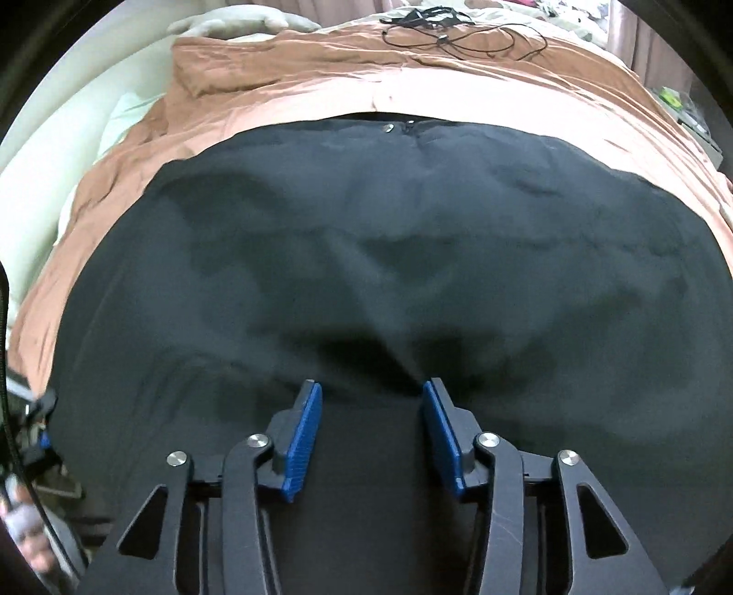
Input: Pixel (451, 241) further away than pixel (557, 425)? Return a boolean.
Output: True
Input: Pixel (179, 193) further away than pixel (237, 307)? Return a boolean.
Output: True
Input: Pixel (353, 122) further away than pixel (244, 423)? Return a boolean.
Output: True
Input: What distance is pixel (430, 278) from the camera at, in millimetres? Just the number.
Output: 132
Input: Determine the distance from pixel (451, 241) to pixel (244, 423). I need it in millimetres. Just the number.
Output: 132
